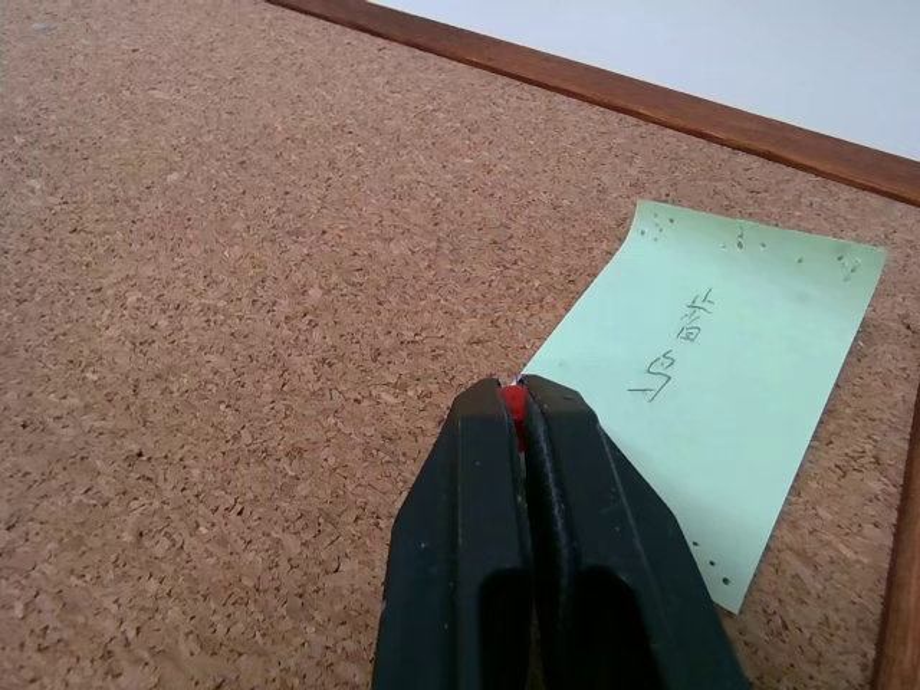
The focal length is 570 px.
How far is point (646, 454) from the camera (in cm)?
10.6
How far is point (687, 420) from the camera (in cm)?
11.0
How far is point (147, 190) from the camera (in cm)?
15.3
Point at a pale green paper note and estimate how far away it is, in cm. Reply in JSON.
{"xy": [705, 345], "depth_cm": 12.1}
